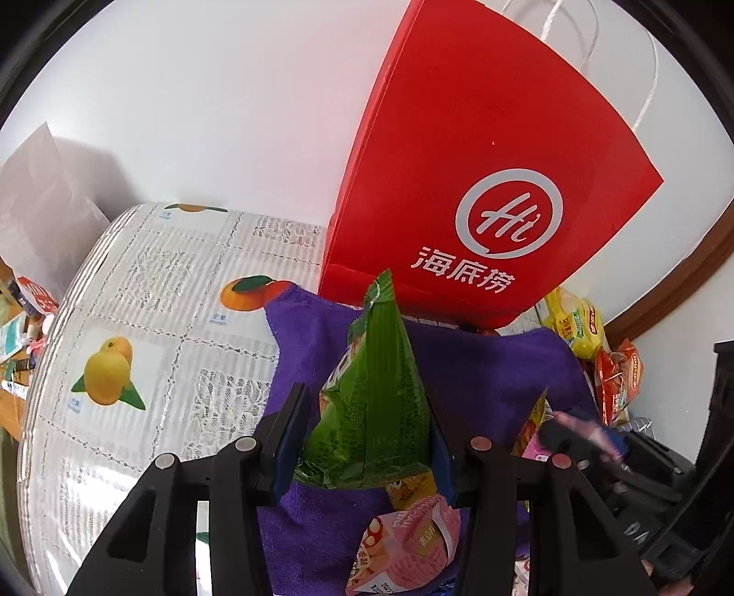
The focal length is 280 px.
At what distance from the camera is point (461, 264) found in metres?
0.217

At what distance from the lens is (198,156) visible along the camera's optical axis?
0.238 meters

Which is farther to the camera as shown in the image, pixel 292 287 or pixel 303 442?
pixel 292 287

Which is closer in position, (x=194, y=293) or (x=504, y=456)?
(x=504, y=456)

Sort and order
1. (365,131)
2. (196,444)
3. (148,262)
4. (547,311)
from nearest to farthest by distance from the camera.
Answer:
(365,131), (196,444), (148,262), (547,311)

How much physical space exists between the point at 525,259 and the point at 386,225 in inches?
4.73

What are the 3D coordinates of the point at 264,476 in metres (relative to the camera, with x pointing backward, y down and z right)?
(-0.066, 0.044, -0.027)

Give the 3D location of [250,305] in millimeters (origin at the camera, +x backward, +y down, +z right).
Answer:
(-248, -13, -105)

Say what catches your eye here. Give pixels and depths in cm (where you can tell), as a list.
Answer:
- fruit-print tablecloth [152,321]: 20.4 cm
- pink mushroom packet [408,546]
- purple cloth [496,367]: 26.8 cm
- green snack packet [372,367]: 7.9 cm

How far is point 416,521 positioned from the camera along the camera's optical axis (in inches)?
4.36

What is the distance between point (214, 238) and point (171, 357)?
14.5 centimetres

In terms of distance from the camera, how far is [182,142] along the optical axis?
0.218 meters

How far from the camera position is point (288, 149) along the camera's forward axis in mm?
245

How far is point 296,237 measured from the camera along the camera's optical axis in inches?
12.26

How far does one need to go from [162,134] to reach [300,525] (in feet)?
1.263

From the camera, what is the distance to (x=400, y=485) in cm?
16.9

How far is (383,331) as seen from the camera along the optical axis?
0.257 ft

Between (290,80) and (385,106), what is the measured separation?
14.2 cm
